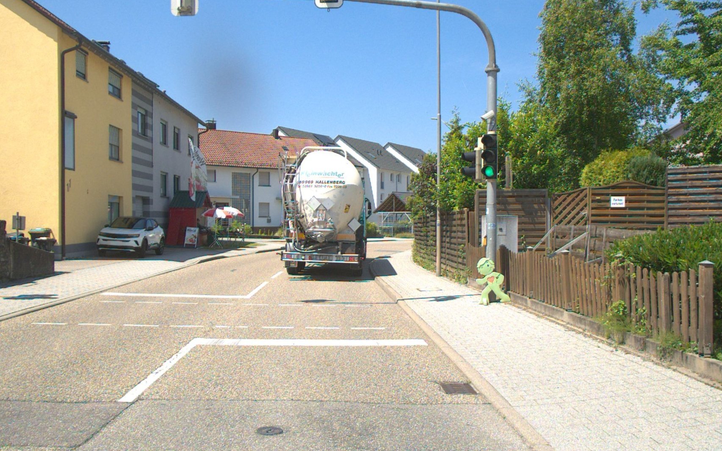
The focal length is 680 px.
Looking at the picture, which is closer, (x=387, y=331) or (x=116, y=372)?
(x=116, y=372)

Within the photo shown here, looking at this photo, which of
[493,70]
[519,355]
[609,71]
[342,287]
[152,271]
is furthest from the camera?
[609,71]

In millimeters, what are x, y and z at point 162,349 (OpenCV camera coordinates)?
(-2504, 1498, 8603)

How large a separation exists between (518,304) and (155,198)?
91.0ft

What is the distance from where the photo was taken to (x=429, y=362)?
8057 mm

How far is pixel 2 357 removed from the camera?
7.91 metres

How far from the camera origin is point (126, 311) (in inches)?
481

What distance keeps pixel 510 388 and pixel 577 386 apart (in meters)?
0.62

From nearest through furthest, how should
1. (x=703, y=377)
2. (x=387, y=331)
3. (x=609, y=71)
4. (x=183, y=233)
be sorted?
1. (x=703, y=377)
2. (x=387, y=331)
3. (x=609, y=71)
4. (x=183, y=233)

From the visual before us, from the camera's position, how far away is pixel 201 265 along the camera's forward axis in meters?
25.6

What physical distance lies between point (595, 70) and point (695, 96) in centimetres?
414

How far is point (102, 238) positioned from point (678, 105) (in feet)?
70.9

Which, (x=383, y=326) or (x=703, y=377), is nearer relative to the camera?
(x=703, y=377)

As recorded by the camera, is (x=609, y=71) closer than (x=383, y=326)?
No

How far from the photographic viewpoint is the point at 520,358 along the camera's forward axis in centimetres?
795

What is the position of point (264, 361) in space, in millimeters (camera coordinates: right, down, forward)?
(-1137, 1524, 8003)

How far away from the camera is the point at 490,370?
24.3 feet

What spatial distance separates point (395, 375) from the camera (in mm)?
7292

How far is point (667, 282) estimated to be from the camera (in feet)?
23.4

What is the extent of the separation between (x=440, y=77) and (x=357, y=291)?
6892 millimetres

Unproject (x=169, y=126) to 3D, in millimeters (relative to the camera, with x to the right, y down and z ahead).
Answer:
(-11027, -5441, 39296)

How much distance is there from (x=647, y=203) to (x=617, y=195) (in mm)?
739

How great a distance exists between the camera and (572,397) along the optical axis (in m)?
6.12
